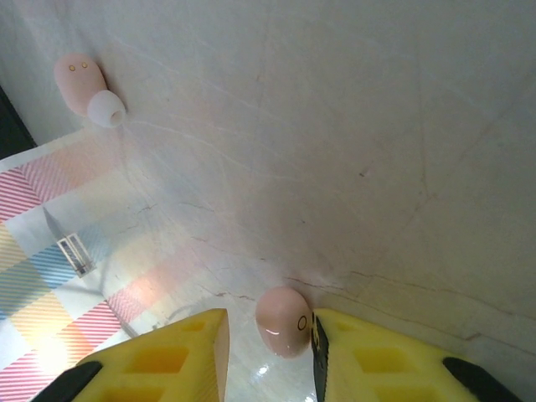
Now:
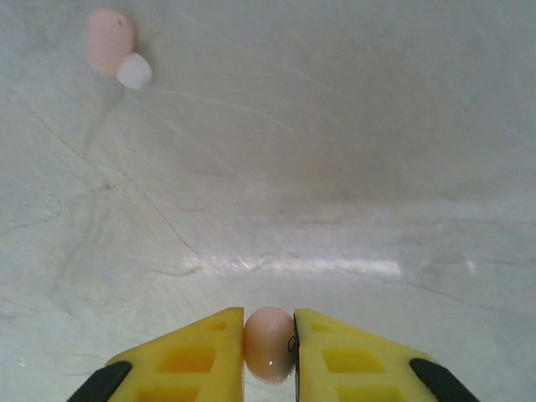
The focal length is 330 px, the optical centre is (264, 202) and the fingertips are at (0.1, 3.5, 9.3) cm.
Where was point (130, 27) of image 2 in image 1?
[93, 65]
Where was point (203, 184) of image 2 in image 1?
[197, 216]
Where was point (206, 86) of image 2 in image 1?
[158, 114]
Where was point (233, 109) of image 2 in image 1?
[184, 137]
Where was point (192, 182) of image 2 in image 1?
[189, 213]
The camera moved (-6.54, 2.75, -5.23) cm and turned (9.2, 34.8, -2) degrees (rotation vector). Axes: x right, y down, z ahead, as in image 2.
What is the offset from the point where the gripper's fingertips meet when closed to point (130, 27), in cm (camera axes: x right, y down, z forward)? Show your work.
Match in image 1: (93, 65)
Lens distortion: small
Corrected for the turn = (93, 65) rotated by (-9.2, -34.8, 2) degrees = (-304, 26)
Disparity in x = -304 − 130 = -434 px
Pixels from centre = -304 − 264 = -568 px
Depth = (focal length × move right − pixels from centre × move ahead) ÷ disparity = (330 × (-6.54) − (-568) × (-5.23)) ÷ (-434) = (-2158.2 − 2970.64) ÷ (-434) = -5128.84 ÷ (-434) = 11.8 cm
Right of the camera = (x − centre x) × depth ÷ focal length = (130 − 264) × 11.8 ÷ 330 = -4.8 cm
Down from the camera = (y − centre y) × depth ÷ focal length = (27 − 202) × 11.8 ÷ 330 = -6.3 cm
Offset = (right, down, depth) − fingertips = (-4.8, -6.3, 11.8) − (0.1, 3.5, 9.3) = (-4.9, -9.8, 2.5) cm
Between the fingers? no
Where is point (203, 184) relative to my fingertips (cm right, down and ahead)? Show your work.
Match in image 1: (197, 216)
Lens distortion: small
Corrected for the turn = (197, 216) rotated by (-9.2, -34.8, 2) degrees = (-90, 281)
Disparity in x = -90 − 203 = -293 px
Pixels from centre = -90 − 264 = -354 px
Depth = (focal length × move right − pixels from centre × move ahead) ÷ disparity = (330 × (-6.54) − (-354) × (-5.23)) ÷ (-293) = (-2158.2 − 1851.42) ÷ (-293) = -4009.62 ÷ (-293) = 13.7 cm
Right of the camera = (x − centre x) × depth ÷ focal length = (203 − 264) × 13.7 ÷ 330 = -2.5 cm
Down from the camera = (y − centre y) × depth ÷ focal length = (184 − 202) × 13.7 ÷ 330 = -0.7 cm
Offset = (right, down, depth) − fingertips = (-2.5, -0.7, 13.7) − (0.1, 3.5, 9.3) = (-2.6, -4.2, 4.4) cm
Between the fingers? no
